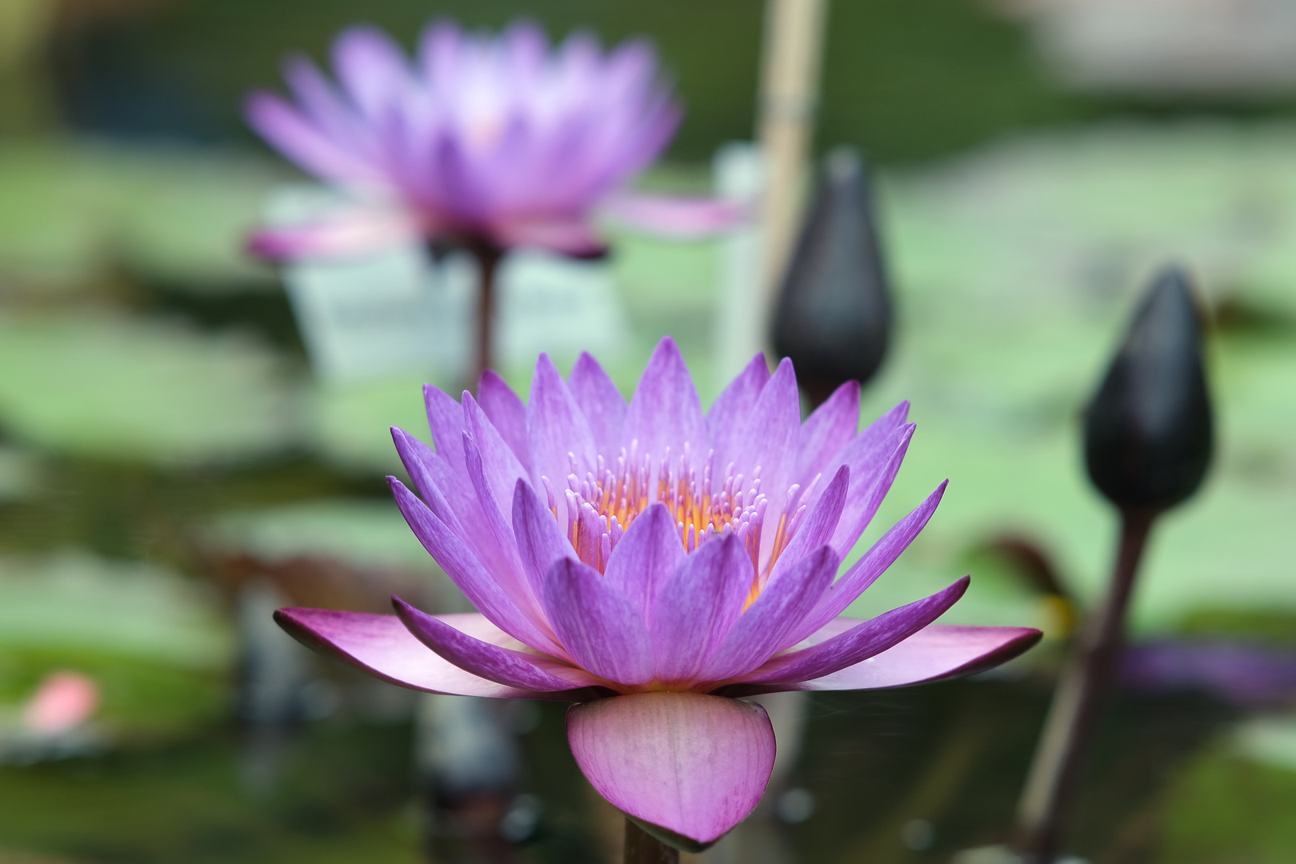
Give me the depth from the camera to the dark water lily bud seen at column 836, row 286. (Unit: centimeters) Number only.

39.3

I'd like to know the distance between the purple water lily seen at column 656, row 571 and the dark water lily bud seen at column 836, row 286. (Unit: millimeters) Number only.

151

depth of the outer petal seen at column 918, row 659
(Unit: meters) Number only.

0.275

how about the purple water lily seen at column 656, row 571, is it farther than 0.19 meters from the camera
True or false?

True.

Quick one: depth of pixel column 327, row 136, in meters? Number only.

0.482

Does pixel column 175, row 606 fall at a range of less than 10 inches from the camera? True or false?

False.

